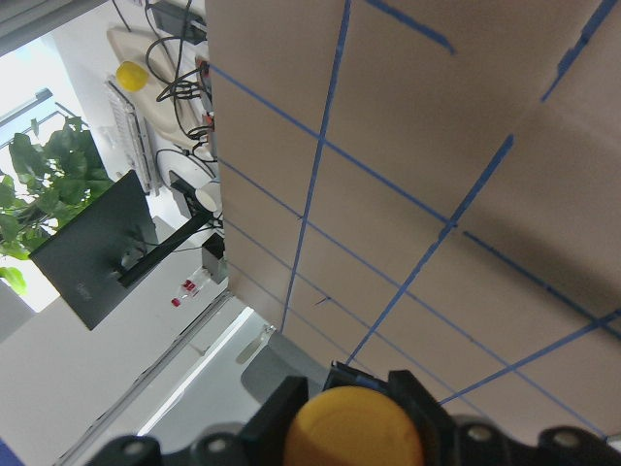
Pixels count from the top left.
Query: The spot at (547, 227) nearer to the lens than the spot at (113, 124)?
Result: Yes.
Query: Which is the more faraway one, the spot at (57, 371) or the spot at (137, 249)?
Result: The spot at (57, 371).
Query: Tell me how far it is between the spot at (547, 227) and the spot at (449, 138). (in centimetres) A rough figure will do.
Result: 17 cm.
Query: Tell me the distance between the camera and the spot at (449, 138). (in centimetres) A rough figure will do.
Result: 56 cm.
